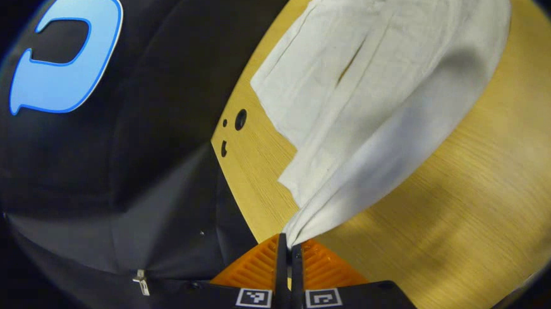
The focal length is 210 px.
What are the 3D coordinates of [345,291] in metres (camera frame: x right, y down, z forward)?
(0.029, 0.069, 0.066)

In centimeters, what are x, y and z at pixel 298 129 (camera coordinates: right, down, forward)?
(3.6, -4.4, 31.3)

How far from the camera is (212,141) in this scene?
0.607 meters

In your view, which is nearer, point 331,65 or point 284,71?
point 331,65

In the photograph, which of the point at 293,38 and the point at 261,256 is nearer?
the point at 261,256

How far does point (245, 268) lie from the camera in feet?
0.315

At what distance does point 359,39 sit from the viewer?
228 millimetres

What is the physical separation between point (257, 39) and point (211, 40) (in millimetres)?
139

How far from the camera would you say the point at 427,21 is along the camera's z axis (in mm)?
136

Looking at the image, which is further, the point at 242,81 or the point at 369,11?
the point at 242,81

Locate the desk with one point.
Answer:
[493, 193]

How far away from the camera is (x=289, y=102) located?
1.111 feet

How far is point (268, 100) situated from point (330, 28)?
0.202 metres

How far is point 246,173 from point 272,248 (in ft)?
0.998

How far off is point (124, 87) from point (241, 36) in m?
0.321

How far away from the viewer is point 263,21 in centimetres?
43.3

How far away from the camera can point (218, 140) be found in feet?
1.866

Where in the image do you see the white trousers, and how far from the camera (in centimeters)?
(385,67), 19.1 centimeters

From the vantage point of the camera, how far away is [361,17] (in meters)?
0.225
